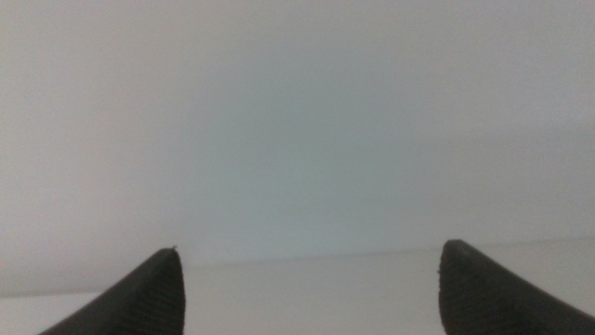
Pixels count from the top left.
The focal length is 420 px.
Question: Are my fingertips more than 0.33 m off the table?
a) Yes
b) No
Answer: b)

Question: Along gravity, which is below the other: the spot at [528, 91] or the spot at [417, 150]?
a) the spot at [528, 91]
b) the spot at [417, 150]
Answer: b)

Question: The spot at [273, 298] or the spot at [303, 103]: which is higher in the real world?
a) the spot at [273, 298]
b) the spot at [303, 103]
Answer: b)

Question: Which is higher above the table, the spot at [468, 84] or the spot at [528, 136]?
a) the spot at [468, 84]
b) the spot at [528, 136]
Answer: a)

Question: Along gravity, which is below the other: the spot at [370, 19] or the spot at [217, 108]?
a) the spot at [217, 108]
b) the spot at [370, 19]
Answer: a)

